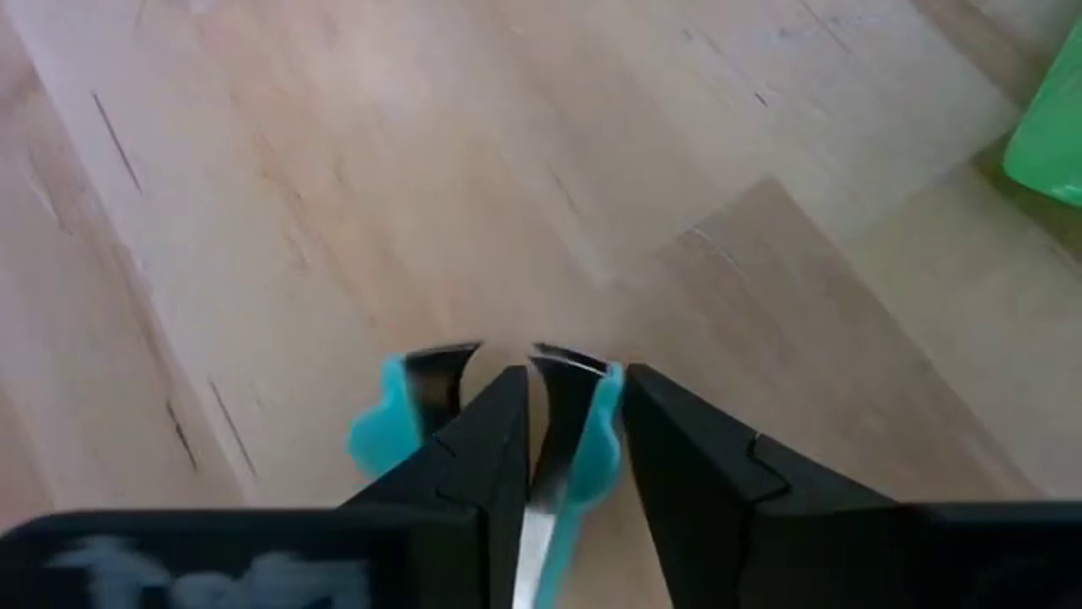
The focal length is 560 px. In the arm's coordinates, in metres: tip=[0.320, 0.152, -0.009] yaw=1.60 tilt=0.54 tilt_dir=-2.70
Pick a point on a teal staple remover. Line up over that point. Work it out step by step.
Teal staple remover: at (575, 444)
Going straight down, the gripper lands at: (591, 396)
Offset right in the image ≈ -0.002 m
Offset up in the image ≈ -0.008 m
Image right, in the arm's axes = (cos(yaw), sin(yaw)) = (cos(1.60), sin(1.60)) = (-0.029, 1.000)
Image up, in the arm's axes = (-sin(yaw), cos(yaw)) = (-1.000, -0.029)
Move = offset right × image right + offset up × image up = -0.002 × (-0.029, 1.000) + (-0.008) × (-1.000, -0.029) = (0.008, -0.002) m
Target = tip + move = (0.320, 0.152) + (0.008, -0.002) = (0.328, 0.150) m
Length of the move = √(0.008² + (-0.002)²) = 0.008 m
Lined up to begin with (within 0.02 m)? 0.008 < 0.02, so yes
